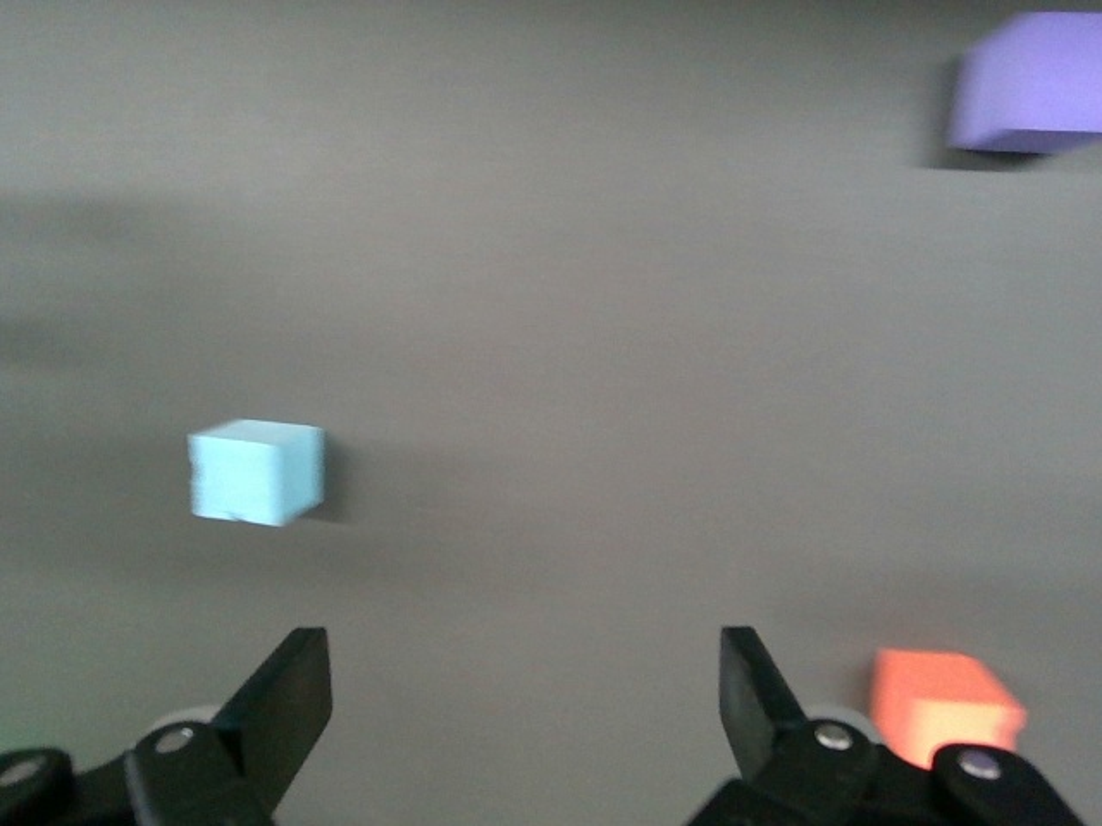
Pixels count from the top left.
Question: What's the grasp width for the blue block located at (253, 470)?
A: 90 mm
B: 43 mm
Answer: A

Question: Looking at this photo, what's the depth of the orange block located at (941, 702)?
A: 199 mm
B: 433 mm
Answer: B

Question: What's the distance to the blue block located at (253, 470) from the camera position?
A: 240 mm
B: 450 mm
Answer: B

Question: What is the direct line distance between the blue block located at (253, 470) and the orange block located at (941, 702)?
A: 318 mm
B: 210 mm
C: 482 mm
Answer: C

